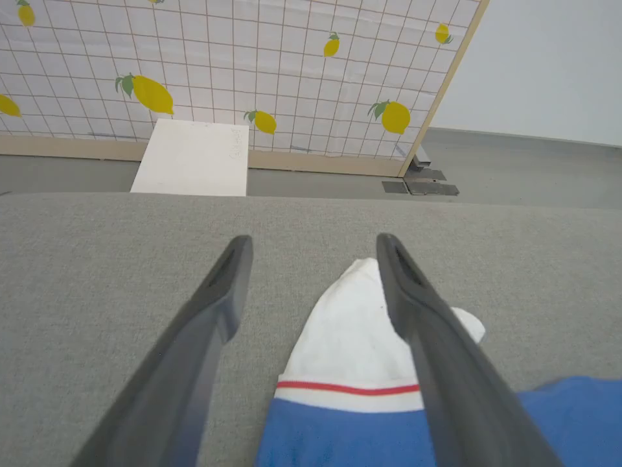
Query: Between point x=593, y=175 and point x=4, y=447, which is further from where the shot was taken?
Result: point x=593, y=175
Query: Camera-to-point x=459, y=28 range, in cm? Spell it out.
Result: fifty-eight centimetres
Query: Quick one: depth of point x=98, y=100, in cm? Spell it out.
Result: sixty-one centimetres
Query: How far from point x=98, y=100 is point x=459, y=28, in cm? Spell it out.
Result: seventy-two centimetres
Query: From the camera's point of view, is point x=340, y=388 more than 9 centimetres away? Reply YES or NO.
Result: YES
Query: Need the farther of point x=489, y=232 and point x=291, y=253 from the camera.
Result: point x=489, y=232
